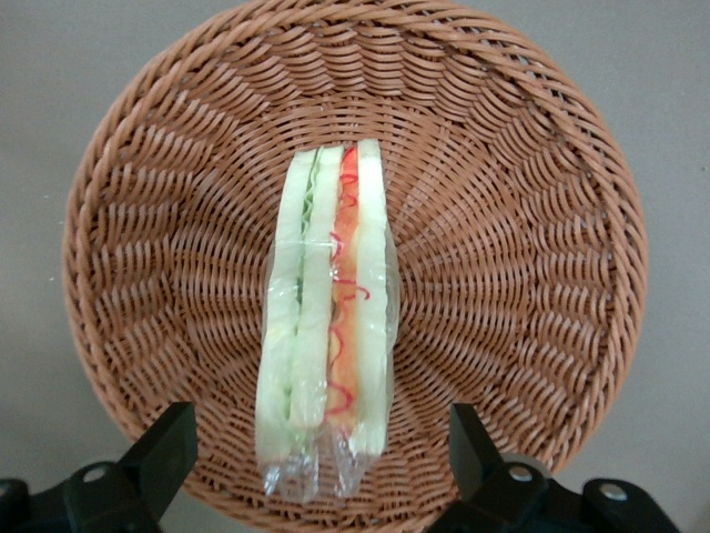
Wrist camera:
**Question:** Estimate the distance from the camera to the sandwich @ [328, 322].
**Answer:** Roughly 16.4 cm

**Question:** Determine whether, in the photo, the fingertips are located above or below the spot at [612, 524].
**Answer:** Above

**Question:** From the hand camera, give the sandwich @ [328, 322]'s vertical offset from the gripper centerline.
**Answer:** Up by 3.3 cm

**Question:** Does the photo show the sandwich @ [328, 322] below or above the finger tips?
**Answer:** Above

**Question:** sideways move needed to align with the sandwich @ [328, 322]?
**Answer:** Right by 0.1 cm

